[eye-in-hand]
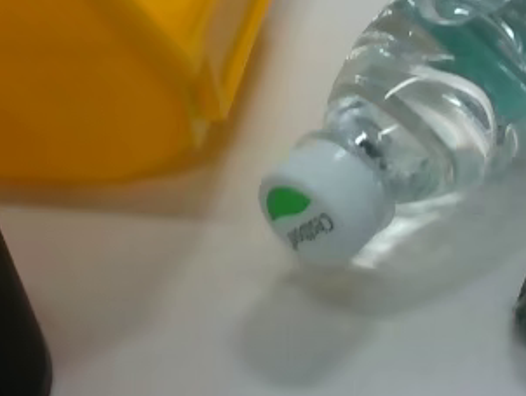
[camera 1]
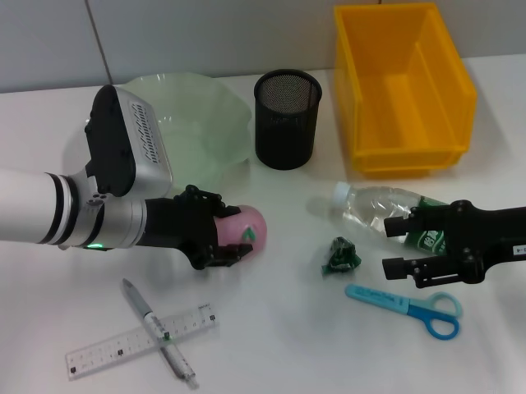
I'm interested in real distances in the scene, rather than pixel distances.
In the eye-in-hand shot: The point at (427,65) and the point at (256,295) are 8.1 centimeters apart.
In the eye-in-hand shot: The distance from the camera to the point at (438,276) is 30.5 centimeters.
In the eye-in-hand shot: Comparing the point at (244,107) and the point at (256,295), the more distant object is the point at (244,107).
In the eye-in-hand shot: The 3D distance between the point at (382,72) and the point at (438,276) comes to 6.0 centimeters.
